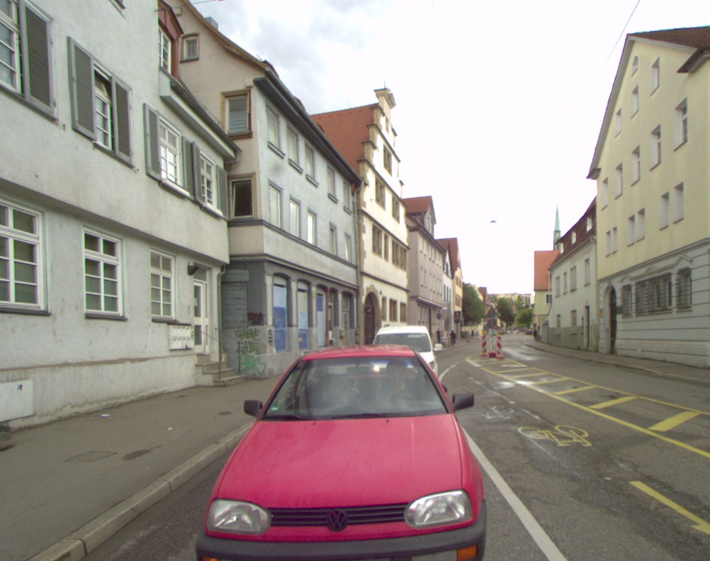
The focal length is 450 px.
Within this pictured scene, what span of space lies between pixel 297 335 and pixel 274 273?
2613 millimetres

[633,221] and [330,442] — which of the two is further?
[633,221]

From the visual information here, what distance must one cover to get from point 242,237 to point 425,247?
26425 millimetres

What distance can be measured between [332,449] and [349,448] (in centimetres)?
12

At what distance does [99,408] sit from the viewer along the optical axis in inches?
338

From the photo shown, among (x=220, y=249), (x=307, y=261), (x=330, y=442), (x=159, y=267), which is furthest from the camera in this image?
(x=307, y=261)

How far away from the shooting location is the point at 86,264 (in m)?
8.99

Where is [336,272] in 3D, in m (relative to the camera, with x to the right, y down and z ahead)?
(-0.78, -0.29, 21.08)

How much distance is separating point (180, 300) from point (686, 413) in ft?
38.4

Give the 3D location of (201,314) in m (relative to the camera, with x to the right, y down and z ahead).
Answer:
(-4.33, 1.04, 13.41)

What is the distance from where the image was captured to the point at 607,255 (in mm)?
24685

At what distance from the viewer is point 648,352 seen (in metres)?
18.9

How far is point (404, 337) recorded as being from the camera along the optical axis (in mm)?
11749

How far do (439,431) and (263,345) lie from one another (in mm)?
11761

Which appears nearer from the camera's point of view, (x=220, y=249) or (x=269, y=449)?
(x=269, y=449)

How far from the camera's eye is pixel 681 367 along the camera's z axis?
1560cm

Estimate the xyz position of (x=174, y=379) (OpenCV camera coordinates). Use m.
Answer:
(-4.33, 2.46, 11.23)

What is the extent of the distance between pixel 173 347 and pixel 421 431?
9478 mm

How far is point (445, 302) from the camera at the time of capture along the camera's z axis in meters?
48.0

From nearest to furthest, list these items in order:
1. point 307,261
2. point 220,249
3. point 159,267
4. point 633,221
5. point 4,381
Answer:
point 4,381, point 159,267, point 220,249, point 307,261, point 633,221

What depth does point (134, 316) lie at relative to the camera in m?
10.1

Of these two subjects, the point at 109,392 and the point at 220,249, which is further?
the point at 220,249

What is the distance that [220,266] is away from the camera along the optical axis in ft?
45.8
